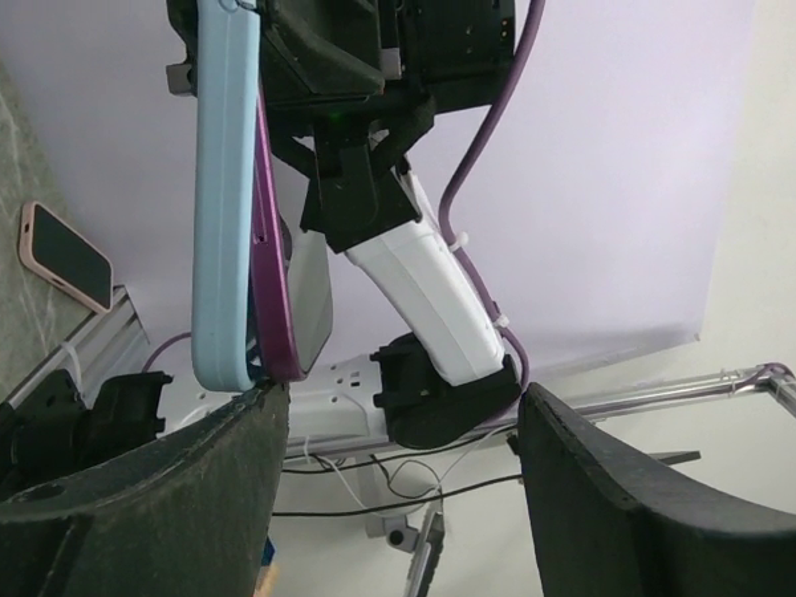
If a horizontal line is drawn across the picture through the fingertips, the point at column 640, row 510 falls below it.
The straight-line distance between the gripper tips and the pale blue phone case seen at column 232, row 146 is 71 millimeters.
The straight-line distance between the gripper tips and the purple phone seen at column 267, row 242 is 51 millimeters.
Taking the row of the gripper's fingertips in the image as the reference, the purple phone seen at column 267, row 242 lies above it.
